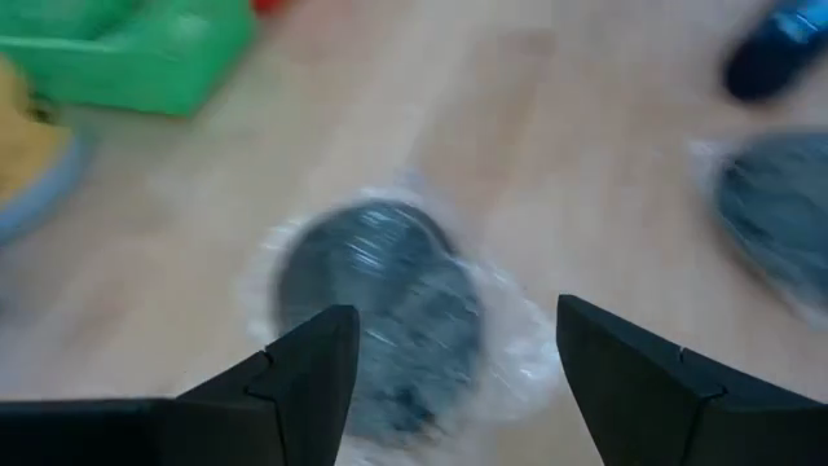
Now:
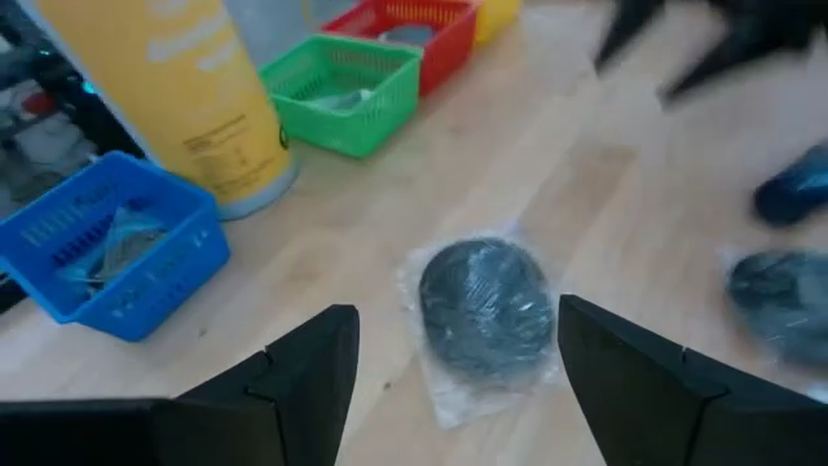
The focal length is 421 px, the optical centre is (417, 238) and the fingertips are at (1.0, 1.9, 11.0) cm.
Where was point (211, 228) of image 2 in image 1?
out of view
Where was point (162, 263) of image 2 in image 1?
out of view
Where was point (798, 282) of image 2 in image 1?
[807, 179]
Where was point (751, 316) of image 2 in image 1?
[750, 236]
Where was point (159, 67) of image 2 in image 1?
out of view
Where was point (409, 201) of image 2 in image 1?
[251, 166]
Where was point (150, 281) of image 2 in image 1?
out of view
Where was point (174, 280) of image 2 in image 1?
out of view
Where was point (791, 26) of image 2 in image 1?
out of view
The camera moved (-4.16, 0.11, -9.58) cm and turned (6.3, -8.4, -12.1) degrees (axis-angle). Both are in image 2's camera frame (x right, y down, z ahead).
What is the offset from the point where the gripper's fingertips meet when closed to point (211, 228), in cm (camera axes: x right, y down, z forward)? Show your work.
In image 1: out of view, so can't triangulate
Estimated depth ~ 30.7 cm
Right of the camera = (x - centre x) * depth / focal length = (211 - 417) * 30.7 / 421 = -15.0 cm
Down from the camera = (y - centre y) * depth / focal length = (228 - 238) * 30.7 / 421 = -0.7 cm
Offset = (right, down, depth) - fingertips = (-15.0, -0.7, 30.7) - (1.0, 1.9, 11.0) = (-16.0, -2.6, 19.7) cm
Between the fingers? no
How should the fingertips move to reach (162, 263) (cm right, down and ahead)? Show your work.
In image 1: out of view, so can't triangulate
Estimated depth ~ 28.6 cm
Right of the camera ~ -17.5 cm
Down from the camera ~ 1.7 cm
Offset = (right, down, depth) - fingertips = (-17.5, 1.7, 28.6) - (1.0, 1.9, 11.0) = (-18.5, -0.2, 17.6) cm
Between the fingers? no
